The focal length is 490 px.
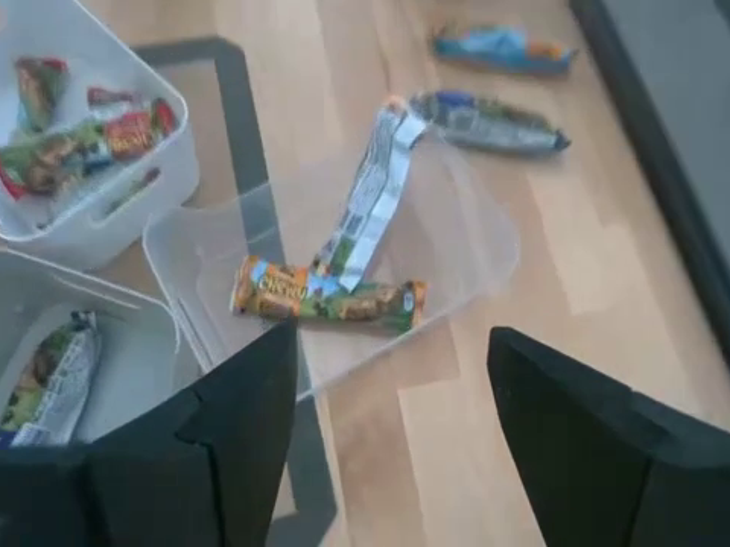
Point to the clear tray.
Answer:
(478, 266)

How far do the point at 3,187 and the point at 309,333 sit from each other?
240 millimetres

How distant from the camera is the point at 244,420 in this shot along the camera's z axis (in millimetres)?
68

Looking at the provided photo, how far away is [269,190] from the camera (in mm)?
388

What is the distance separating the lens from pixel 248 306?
1.125 ft

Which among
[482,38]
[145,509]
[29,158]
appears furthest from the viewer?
[482,38]

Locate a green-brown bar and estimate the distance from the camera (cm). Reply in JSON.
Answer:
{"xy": [329, 295], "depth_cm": 34.0}

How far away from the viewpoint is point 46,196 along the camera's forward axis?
351 millimetres

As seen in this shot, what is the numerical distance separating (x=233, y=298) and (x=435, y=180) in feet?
0.610

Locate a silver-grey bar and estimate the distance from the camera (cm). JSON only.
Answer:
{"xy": [374, 192], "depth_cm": 32.8}

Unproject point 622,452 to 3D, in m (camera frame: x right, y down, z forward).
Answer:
(0.033, 0.023, 0.064)

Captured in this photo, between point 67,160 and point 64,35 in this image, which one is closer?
point 67,160

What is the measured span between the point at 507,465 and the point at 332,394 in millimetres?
126

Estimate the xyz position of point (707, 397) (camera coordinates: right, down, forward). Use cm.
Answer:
(24.5, 8.8, 35.8)

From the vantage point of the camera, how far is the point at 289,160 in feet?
1.306

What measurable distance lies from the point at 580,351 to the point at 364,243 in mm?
178

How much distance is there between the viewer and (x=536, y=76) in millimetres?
445

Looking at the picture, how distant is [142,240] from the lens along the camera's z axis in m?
0.362

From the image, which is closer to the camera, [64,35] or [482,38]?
[64,35]

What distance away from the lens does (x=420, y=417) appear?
33.9 cm
